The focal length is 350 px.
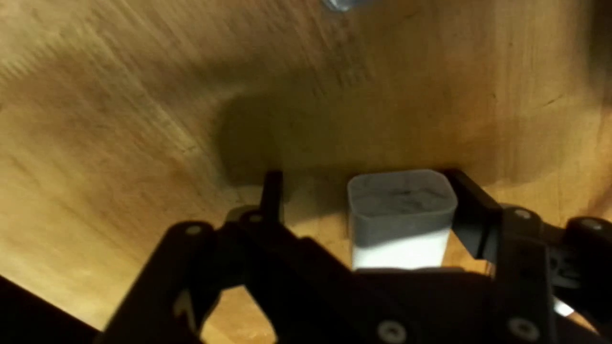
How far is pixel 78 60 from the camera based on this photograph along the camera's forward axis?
0.118m

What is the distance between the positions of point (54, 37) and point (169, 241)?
3.02 inches

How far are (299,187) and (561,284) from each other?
102 mm

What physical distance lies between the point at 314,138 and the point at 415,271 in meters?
0.067

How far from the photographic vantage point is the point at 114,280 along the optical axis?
0.651 feet

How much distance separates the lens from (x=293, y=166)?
150 mm

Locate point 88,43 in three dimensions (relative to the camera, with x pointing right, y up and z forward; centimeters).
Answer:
(-7.2, 4.3, 11.5)

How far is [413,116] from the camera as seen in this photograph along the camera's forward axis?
13.5cm

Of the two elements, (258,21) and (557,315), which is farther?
(258,21)

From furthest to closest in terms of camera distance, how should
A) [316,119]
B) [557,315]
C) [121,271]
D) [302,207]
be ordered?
[121,271], [302,207], [316,119], [557,315]

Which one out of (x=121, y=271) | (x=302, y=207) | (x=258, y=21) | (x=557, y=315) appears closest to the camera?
(x=557, y=315)

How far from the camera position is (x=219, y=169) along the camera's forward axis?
0.491 feet

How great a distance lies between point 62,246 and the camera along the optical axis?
0.179m

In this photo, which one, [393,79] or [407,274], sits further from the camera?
[393,79]

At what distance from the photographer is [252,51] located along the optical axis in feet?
0.386

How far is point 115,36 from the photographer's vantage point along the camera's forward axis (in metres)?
0.114

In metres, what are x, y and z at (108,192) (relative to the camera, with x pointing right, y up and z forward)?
(-0.089, -0.008, 0.157)

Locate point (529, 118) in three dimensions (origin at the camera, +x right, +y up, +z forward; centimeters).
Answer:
(8.7, 2.1, 13.7)

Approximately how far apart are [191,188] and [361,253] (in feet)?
0.263

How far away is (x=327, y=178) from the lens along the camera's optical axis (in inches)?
6.08

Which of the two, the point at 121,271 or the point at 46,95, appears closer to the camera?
the point at 46,95

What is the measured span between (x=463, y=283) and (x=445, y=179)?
0.207 feet

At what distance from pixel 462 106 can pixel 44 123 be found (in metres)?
0.159
